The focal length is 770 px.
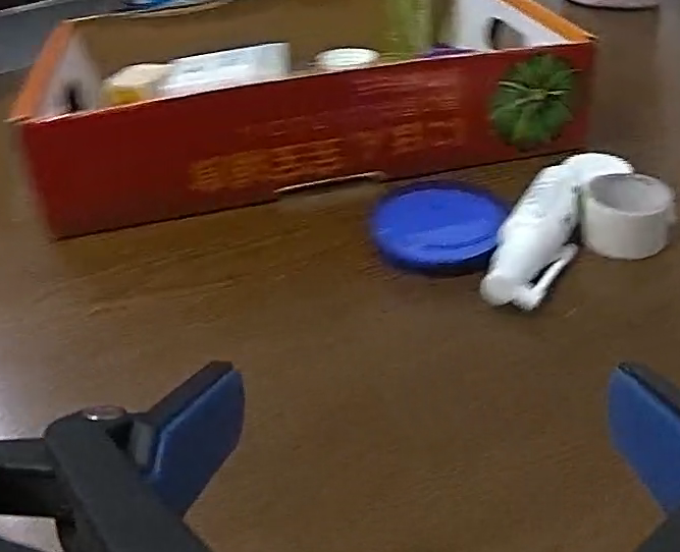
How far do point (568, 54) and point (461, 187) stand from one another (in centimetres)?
10.6

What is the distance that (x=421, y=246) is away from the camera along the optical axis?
35.5 centimetres

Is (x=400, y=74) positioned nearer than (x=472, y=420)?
No

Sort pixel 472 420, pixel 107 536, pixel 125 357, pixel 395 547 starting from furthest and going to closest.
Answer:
pixel 125 357 > pixel 472 420 > pixel 395 547 > pixel 107 536

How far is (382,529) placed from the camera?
23.9 centimetres

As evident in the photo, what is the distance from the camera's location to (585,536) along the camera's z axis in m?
0.225

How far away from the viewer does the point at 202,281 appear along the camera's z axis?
0.367 m

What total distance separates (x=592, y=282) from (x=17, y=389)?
26.1 cm

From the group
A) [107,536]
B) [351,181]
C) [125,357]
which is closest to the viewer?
[107,536]

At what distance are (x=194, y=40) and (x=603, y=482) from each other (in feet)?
1.550

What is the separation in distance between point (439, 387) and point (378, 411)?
26 mm

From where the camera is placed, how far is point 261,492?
0.840 feet

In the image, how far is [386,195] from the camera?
41.4 centimetres

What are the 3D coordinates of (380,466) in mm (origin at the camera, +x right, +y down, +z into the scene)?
(13, 67, 261)

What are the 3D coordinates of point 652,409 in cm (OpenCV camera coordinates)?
(5.1, 2.3, 11.8)

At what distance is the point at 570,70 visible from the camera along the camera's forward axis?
0.417 meters

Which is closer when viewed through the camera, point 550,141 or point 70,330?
point 70,330

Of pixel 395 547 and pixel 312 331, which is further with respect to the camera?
pixel 312 331

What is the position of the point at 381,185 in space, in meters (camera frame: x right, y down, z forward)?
(0.023, -0.051, 0.429)

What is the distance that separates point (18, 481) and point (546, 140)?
401mm

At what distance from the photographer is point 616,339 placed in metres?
0.302

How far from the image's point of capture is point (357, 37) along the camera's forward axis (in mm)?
606

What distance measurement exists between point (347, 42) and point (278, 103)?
241 millimetres
